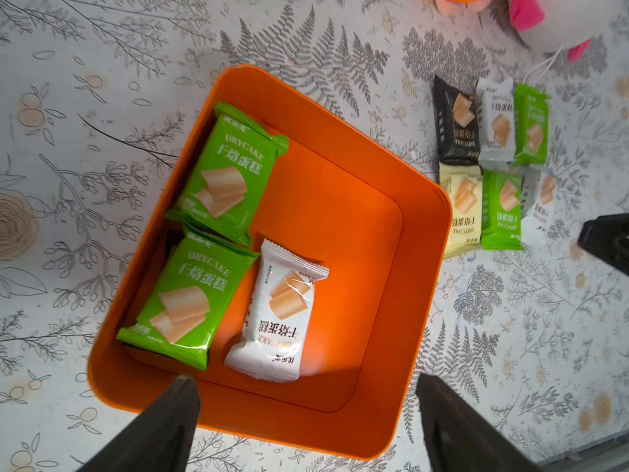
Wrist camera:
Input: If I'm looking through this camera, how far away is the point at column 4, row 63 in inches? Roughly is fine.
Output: The range from the camera to the point at column 4, row 63 is 6 inches.
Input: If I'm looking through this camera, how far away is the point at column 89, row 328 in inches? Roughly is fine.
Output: The range from the camera to the point at column 89, row 328 is 6 inches.
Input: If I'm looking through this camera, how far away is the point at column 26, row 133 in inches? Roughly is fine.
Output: The range from the camera to the point at column 26, row 133 is 6 inches.
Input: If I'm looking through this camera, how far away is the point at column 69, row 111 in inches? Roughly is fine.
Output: The range from the camera to the point at column 69, row 111 is 6 inches.
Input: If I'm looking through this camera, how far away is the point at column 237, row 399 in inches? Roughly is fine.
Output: The range from the camera to the point at column 237, row 399 is 7 inches.
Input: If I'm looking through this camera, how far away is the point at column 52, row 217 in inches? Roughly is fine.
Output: The range from the camera to the point at column 52, row 217 is 6 inches.
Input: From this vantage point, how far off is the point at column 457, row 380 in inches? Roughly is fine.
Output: Measured from the camera, the point at column 457, row 380 is 11 inches away.
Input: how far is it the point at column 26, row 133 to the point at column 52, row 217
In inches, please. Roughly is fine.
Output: The distance separating the point at column 26, row 133 and the point at column 52, row 217 is roughly 2 inches.
